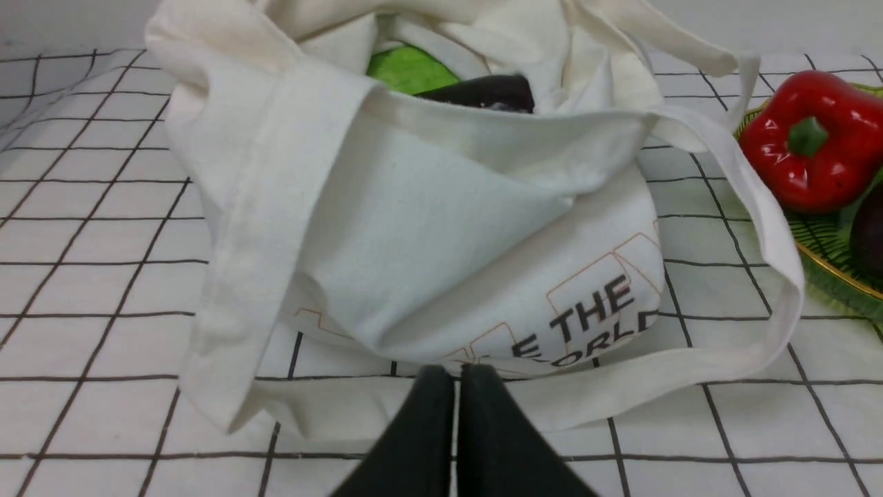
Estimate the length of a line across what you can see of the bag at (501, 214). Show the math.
True span ≈ 20.6 cm
Opposite edges: (207, 221), (780, 209)
Apparent span = sqrt((780 - 207)^2 + (221 - 209)^2) = 573 px
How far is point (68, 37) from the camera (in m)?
0.546
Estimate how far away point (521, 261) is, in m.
0.222
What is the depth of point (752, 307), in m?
0.321
